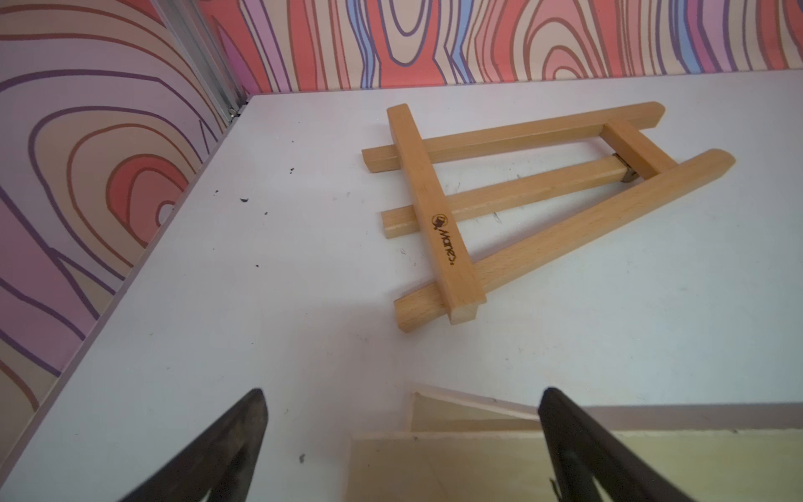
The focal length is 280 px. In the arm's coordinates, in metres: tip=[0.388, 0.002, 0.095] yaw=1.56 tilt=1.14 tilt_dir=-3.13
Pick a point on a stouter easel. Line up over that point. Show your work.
Stouter easel: at (434, 208)
Spot straight below the gripper: (411, 435)
Offset right in the picture ≈ 0.020 m
Offset up in the picture ≈ 0.118 m
Picture right, in the arm's axes = (cos(yaw), sin(yaw)) = (cos(1.56), sin(1.56)) = (0.011, 1.000)
Picture up, in the arm's axes = (-sin(yaw), cos(yaw)) = (-1.000, 0.011)
Move = offset right * picture right + offset up * picture up = 0.020 * (0.011, 1.000) + 0.118 * (-1.000, 0.011) = (-0.118, 0.021) m
New position = tip + move = (0.388, 0.002) + (-0.118, 0.021) = (0.270, 0.023) m
Distance to move = sqrt((-0.118)^2 + 0.021^2) = 0.120 m
Lined up to begin with (within 0.02 m)? 0.120 >= 0.02, so no
